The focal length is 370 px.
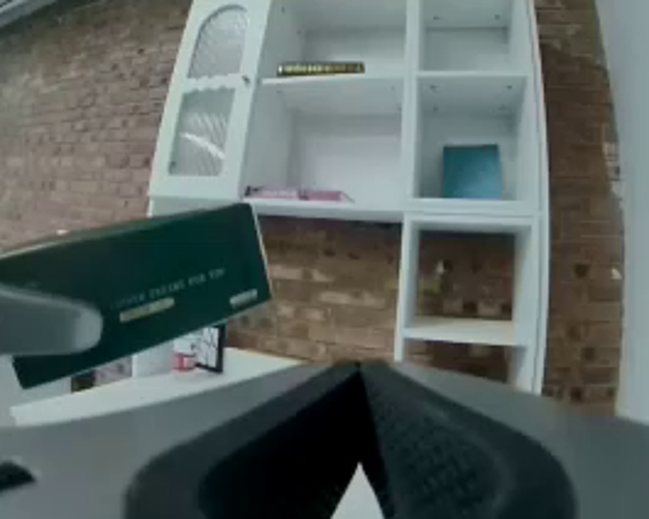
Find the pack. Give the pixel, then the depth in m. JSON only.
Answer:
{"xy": [138, 272], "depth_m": 0.201}

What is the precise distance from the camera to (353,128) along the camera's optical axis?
1062 mm

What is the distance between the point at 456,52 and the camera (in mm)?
962

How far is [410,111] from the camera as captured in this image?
0.767 m

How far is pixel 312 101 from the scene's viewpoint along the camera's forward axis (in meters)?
0.973

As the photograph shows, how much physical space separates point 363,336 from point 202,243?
94.8 centimetres

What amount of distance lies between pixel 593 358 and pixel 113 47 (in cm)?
235.3

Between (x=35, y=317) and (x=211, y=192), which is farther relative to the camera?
(x=211, y=192)

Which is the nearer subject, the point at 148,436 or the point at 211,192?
the point at 148,436

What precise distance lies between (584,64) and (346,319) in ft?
3.612

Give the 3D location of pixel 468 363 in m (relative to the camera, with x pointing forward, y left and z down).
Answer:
(0.998, -0.394, 0.300)

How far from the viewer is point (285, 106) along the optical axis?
1.035 meters

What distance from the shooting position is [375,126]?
1039 millimetres

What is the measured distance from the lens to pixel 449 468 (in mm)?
75

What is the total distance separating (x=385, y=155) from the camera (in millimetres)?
1032

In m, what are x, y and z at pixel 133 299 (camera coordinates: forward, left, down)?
(0.199, 0.105, 0.025)

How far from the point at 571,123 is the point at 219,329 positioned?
49.26 inches

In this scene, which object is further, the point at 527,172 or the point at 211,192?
the point at 211,192
